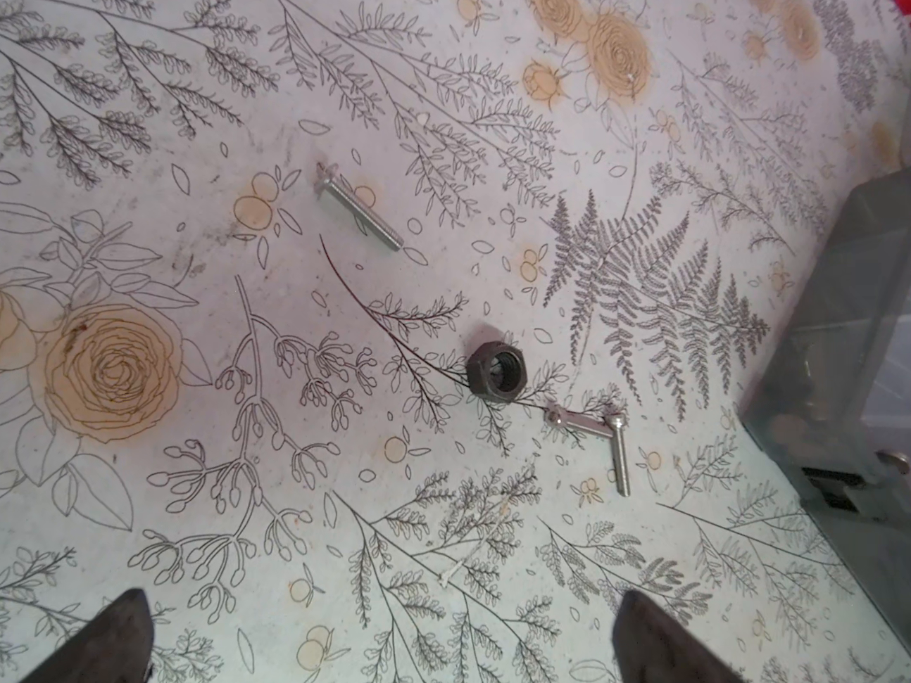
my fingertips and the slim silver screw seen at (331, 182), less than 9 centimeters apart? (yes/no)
No
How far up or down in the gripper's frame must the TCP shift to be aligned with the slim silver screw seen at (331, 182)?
Up: 5.9 centimeters
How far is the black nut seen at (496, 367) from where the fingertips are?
11.3 centimeters
